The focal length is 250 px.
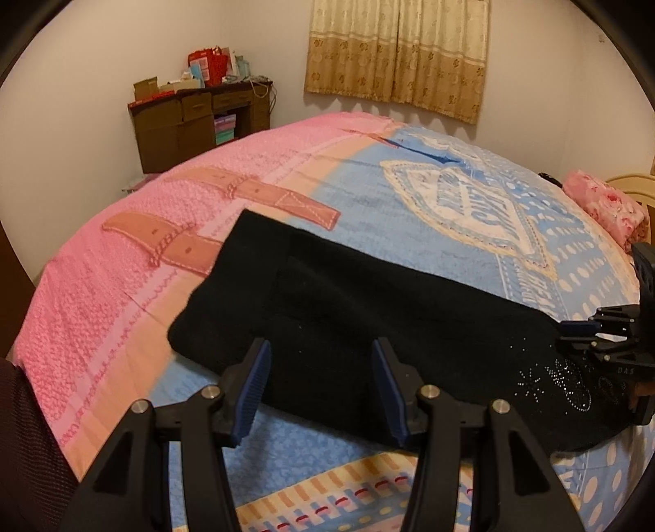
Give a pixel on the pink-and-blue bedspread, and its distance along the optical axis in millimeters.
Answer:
(122, 295), 171 millimeters

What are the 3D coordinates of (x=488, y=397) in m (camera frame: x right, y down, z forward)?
(0.118, 0.082, 0.133)

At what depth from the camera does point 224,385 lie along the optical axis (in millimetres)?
80

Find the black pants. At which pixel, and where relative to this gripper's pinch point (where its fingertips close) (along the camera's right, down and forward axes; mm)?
(368, 327), offset (32, -3, 30)

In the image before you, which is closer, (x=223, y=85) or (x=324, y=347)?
(x=324, y=347)

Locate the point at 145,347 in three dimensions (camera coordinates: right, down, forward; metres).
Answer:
(-0.131, 0.051, 0.150)

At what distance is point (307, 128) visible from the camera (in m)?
0.546

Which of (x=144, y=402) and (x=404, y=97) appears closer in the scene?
(x=144, y=402)

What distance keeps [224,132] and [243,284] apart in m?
1.917

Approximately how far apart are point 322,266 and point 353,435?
4.97 inches

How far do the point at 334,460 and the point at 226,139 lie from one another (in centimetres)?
207.1

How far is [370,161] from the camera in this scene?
1.344ft

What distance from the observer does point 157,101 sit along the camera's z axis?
3.387ft

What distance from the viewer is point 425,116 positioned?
5.278ft

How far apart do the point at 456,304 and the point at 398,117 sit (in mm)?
2117

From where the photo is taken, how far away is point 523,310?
18.6 centimetres

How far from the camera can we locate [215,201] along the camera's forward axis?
259 mm

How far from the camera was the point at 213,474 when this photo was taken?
1.67 inches
